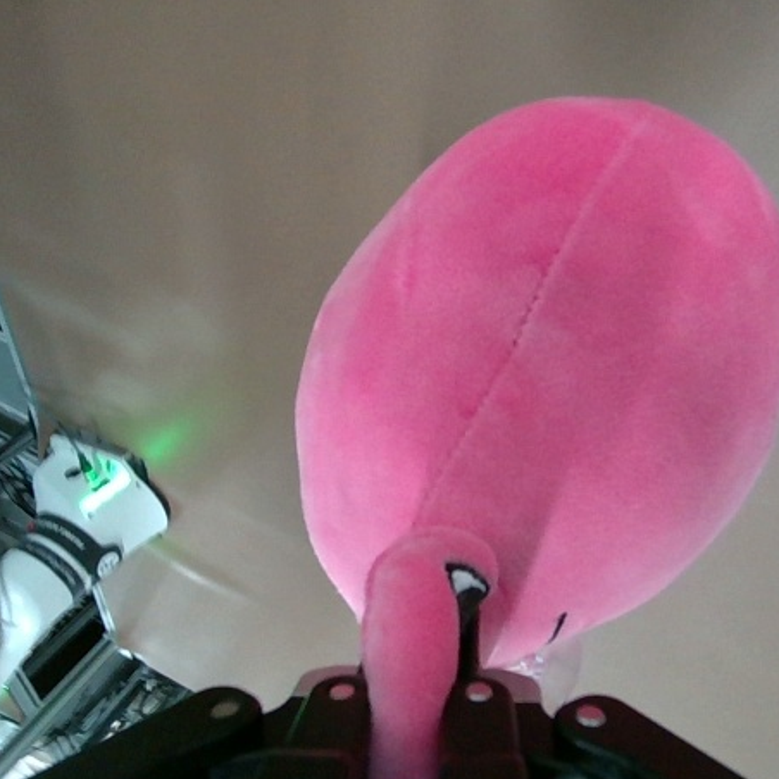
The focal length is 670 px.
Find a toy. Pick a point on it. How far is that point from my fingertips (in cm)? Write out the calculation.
Where the fingertips would meet: at (428, 671), depth ≈ 16.4 cm
Toy: at (554, 376), depth ≈ 15.3 cm
Ahead = object depth - fingertip depth = 15.3 - 16.4 = -1.1 cm
Right of the fingertips ≈ 2.9 cm
Down from the fingertips ≈ -7.2 cm
Straight-line distance = √(ahead² + right² + down²) = √((-1.1)² + 2.9² + (-7.2)²) = 7.8 cm
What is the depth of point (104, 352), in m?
0.846
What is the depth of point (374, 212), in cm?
54.7
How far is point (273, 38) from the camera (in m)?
0.492
